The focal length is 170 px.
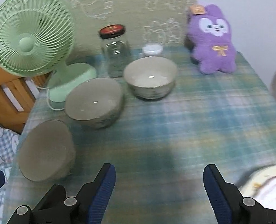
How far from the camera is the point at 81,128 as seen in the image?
1.288 feet

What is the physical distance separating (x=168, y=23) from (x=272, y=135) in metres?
0.448

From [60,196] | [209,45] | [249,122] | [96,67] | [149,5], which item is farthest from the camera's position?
[96,67]

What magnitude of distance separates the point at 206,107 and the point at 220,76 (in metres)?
0.137

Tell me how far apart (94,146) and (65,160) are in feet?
0.340

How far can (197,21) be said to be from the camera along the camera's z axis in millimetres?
431

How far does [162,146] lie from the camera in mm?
333

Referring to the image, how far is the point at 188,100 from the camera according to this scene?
40.6cm

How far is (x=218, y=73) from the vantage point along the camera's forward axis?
465mm

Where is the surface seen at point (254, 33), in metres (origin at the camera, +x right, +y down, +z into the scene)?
(0.425, -0.308, 0.501)

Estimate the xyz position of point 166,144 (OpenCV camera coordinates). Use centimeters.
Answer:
(5.6, 6.3, 33.4)

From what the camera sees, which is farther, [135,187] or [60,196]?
[135,187]

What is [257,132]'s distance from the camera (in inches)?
12.50

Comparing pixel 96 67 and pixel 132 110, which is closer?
pixel 132 110

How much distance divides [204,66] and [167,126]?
222 mm

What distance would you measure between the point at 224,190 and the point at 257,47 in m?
0.702

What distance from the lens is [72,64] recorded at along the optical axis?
0.562 meters

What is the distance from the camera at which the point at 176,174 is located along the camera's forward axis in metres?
0.290

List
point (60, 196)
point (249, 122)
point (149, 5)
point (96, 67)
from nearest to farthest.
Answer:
point (60, 196) → point (249, 122) → point (149, 5) → point (96, 67)

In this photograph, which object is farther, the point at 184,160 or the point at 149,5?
the point at 149,5

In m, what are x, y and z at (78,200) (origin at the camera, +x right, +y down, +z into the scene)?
(-0.031, 0.044, 0.076)

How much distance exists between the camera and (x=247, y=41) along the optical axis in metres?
0.529

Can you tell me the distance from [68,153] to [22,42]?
0.794 feet
